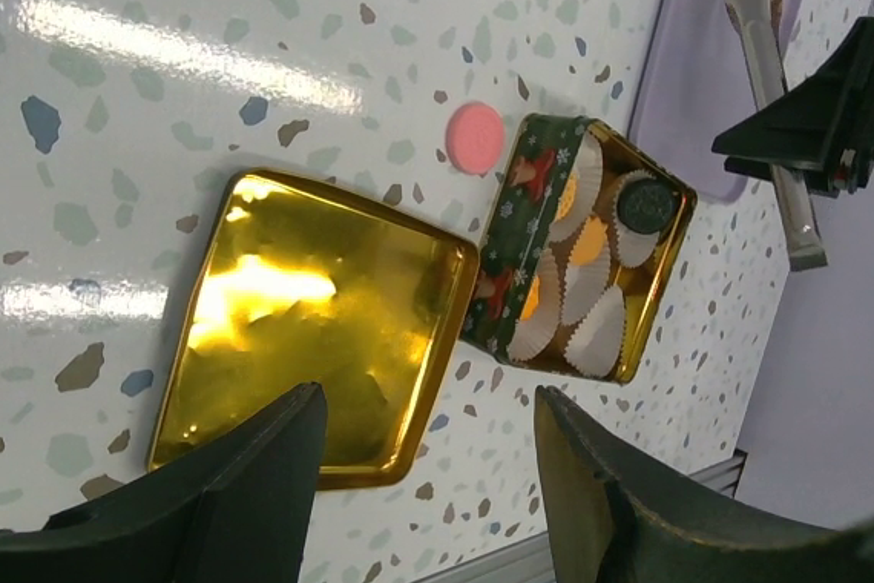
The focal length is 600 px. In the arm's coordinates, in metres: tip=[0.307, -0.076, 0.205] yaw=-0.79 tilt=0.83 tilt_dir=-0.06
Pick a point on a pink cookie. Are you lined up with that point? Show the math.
Pink cookie: pixel (476, 129)
Spot straight below the gripper: (187, 246)
Error right in the image ≈ 0.180 m
Error up in the image ≈ 0.050 m
Image right, in the arm's axes = (cos(yaw), sin(yaw)) = (cos(-0.79), sin(-0.79)) = (0.704, -0.710)
Image up, in the arm's axes = (-sin(yaw), cos(yaw)) = (0.710, 0.704)
Move = error right × image right + error up × image up = 0.180 × (0.704, -0.710) + 0.050 × (0.710, 0.704) = (0.162, -0.093) m
New position = tip + move = (0.307, -0.076) + (0.162, -0.093) = (0.469, -0.169) m
Length of the move = √(0.162² + (-0.093)²) = 0.187 m
Lined up (within 0.02 m)? 0.187 ≥ 0.02, so no
